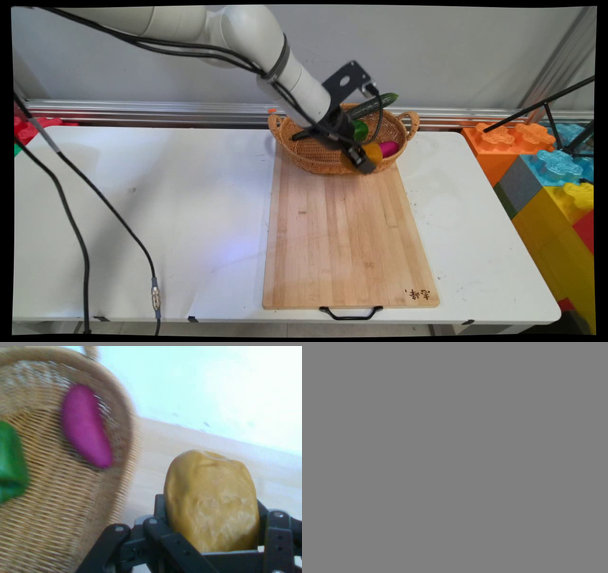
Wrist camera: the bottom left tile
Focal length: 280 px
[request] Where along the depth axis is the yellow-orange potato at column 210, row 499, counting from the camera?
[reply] 14.2 cm or so.
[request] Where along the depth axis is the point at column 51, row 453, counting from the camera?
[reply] 35.3 cm or so.
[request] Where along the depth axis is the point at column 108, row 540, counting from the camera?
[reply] 12.3 cm or so.
